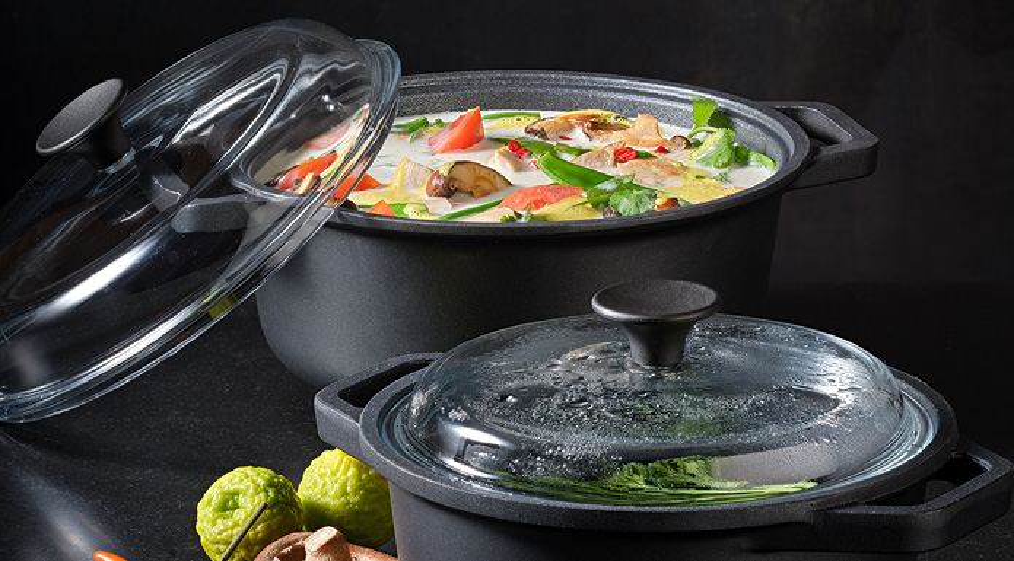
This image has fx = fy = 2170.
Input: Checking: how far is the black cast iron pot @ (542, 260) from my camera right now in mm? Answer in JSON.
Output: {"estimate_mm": 983}
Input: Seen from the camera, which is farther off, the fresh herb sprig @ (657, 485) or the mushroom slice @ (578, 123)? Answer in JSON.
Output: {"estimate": "mushroom slice"}
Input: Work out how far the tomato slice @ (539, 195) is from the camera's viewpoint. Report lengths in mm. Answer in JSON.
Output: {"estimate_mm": 1094}
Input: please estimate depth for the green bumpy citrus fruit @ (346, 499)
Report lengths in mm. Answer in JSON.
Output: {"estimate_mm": 927}
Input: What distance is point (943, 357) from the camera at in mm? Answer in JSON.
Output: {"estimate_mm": 1166}
